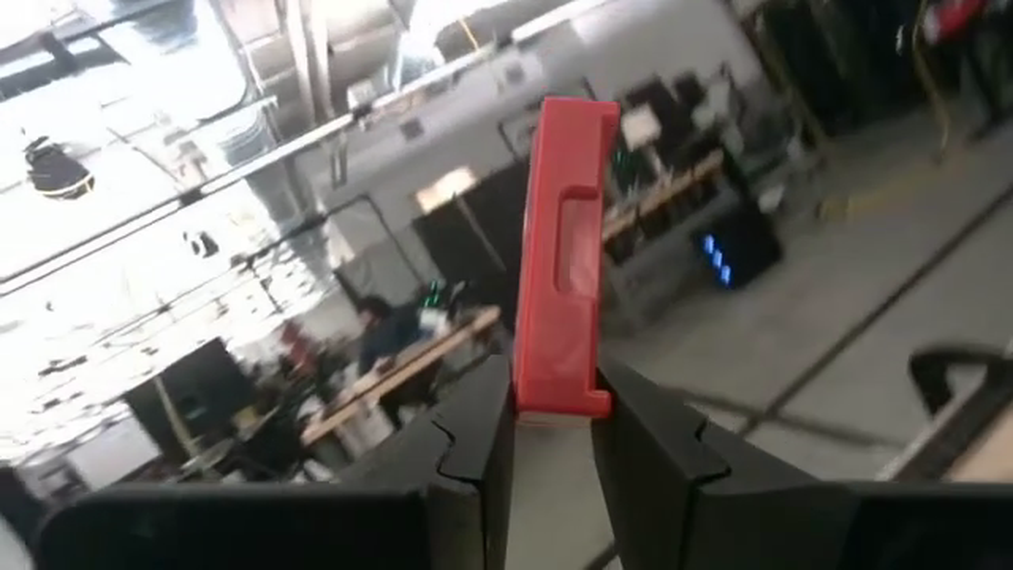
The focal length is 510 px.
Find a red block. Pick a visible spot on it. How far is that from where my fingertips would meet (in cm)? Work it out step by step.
Where the fingertips would meet: pixel (557, 379), depth ≈ 11.0 cm
Red block: pixel (561, 260), depth ≈ 9.0 cm
Ahead = object depth - fingertip depth = 9.0 - 11.0 = -2.0 cm
Right of the fingertips ≈ -0.1 cm
Down from the fingertips ≈ -2.4 cm
Straight-line distance = √(ahead² + right² + down²) = √((-2.0)² + (-0.1)² + (-2.4)²) = 3.1 cm
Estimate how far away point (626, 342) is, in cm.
392.2
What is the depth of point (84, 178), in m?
3.175
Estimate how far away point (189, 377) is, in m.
3.351
